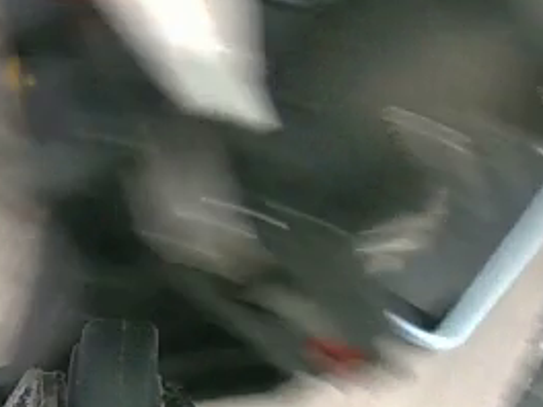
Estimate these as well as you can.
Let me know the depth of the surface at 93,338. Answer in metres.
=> 0.127 metres
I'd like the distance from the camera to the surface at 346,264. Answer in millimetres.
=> 137 millimetres
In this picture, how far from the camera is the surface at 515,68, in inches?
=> 4.8 inches
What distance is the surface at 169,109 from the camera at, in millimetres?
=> 107 millimetres
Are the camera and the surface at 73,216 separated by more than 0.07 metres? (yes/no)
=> yes
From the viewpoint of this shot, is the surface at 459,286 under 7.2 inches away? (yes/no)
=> no
